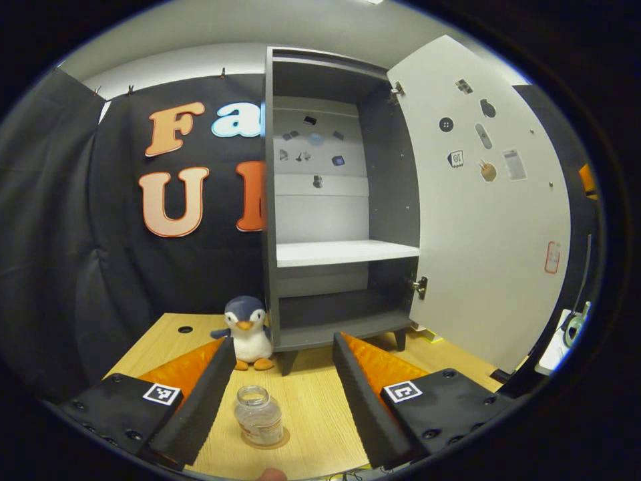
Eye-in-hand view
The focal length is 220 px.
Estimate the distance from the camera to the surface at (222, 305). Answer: 79.8 cm.
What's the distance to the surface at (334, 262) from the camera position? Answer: 40.2 cm.
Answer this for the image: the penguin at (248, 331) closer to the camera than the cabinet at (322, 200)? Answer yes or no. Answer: Yes.
